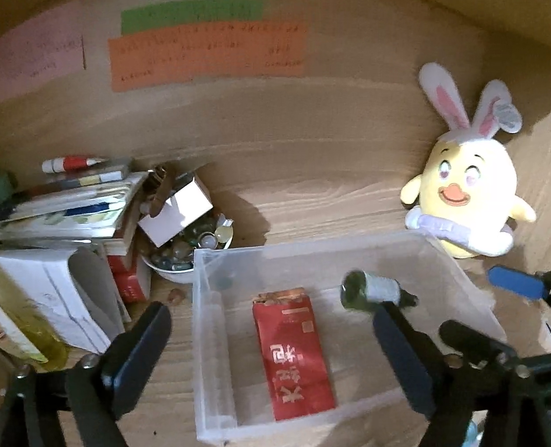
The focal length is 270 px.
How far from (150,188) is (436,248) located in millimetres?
323

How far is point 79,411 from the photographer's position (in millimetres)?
44

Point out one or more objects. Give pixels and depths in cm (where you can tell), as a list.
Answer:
- small white box (178, 215): 25.2 cm
- red packet (292, 353): 22.3 cm
- clear plastic bin (208, 334)
- dark green bottle (369, 296): 23.7 cm

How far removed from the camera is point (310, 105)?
11.66 inches

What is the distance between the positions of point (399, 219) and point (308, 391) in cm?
31.7

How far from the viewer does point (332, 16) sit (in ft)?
0.76

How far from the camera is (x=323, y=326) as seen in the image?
26.2cm

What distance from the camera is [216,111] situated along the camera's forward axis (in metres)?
0.27

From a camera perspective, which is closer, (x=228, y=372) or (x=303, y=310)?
(x=228, y=372)

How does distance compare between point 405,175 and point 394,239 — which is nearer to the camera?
point 394,239

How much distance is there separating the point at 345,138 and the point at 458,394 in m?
0.33

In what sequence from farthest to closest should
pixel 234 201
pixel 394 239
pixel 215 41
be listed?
pixel 234 201, pixel 394 239, pixel 215 41

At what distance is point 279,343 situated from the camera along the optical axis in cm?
22.6

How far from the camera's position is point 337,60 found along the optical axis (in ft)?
0.88

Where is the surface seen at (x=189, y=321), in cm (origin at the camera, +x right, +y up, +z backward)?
(-9.1, -10.3, -26.3)

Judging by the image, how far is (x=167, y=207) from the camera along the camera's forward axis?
0.24 metres

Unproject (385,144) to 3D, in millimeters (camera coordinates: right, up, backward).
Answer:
(157, 113, -353)

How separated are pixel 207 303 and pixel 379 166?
0.995ft
